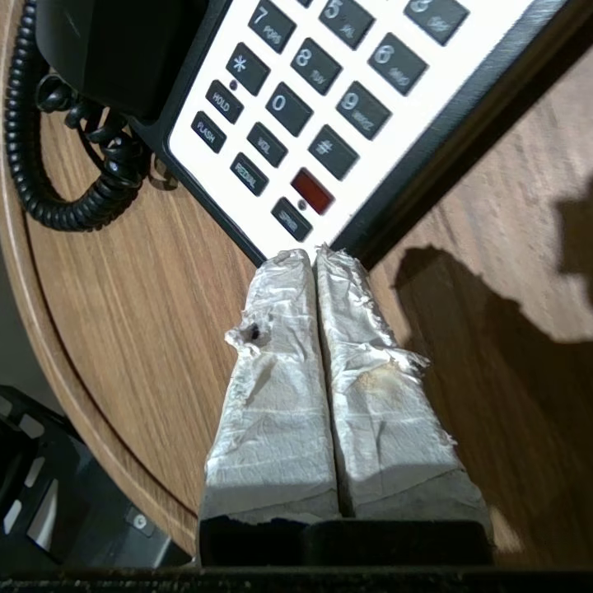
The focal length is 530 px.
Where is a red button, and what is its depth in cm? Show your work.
Pixel: (313, 192)
Opposite edges: (296, 175), (327, 207)
Size in the image = sqrt((327 - 296)^2 + (207 - 175)^2) = 45 px
Physical size: about 1.4 cm
Depth = focal length * physical size / size in the image = 530 * 1.4 / 45 = 16.5 cm
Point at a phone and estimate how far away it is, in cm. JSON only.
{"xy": [316, 108], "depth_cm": 16.0}
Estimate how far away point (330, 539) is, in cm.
6.6
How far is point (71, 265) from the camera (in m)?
0.293
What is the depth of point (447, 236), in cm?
18.4
